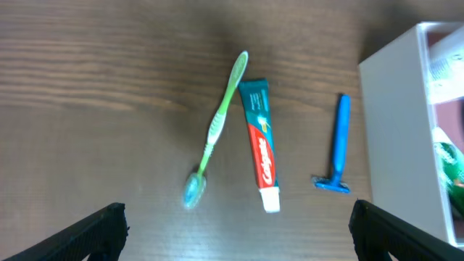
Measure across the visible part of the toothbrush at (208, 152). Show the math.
Physical size ≈ 18.8 cm
Opposite edges: (186, 208), (248, 55)
Apparent size = sqrt((248 - 186)^2 + (208 - 55)^2) = 165 px
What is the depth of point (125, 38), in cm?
27.6
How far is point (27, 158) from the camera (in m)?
0.249
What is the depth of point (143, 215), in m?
0.251
